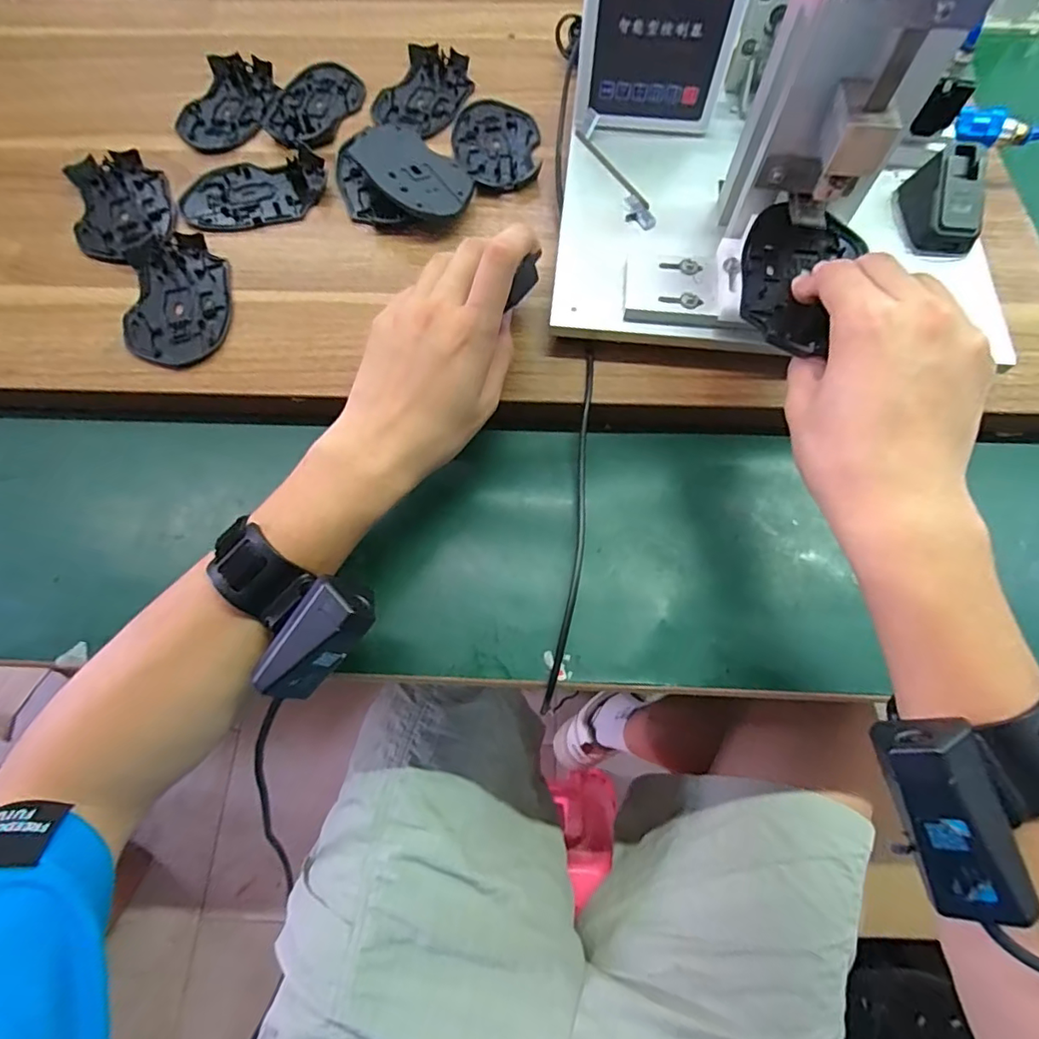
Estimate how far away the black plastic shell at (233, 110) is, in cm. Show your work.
Endpoints: (253, 55), (204, 154)
Real size ≈ 9.8 cm
Size in the image = √((253 - 204)² + (154 - 55)²) = 110 px
Focal length ≈ 530 px
Distance = focal length · real size / size in the image = 530 · 9.8 / 110 = 47.2 cm
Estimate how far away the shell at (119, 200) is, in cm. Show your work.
Endpoints: (120, 151), (120, 264)
Real size ≈ 9.1 cm
Size in the image = 264 - 151 = 113 px
Distance = focal length · real size / size in the image = 530 · 9.1 / 113 = 42.7 cm
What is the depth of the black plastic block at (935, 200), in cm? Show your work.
Endpoints: (950, 142), (950, 257)
Real size ≈ 8.0 cm
Size in the image = 257 - 142 = 115 px
Distance = focal length · real size / size in the image = 530 · 8.0 / 115 = 36.9 cm
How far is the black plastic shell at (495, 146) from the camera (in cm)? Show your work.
Endpoints: (493, 99), (493, 194)
Real size ≈ 8.2 cm
Size in the image = 194 - 99 = 95 px
Distance = focal length · real size / size in the image = 530 · 8.2 / 95 = 45.7 cm
